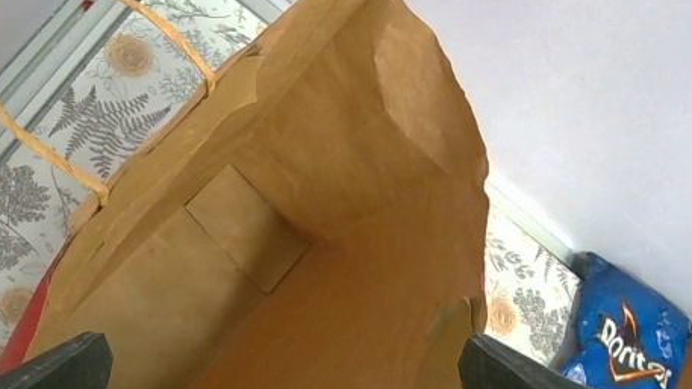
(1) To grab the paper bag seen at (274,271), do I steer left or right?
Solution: Left.
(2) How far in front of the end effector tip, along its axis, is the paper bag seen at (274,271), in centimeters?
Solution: Approximately 26.4cm.
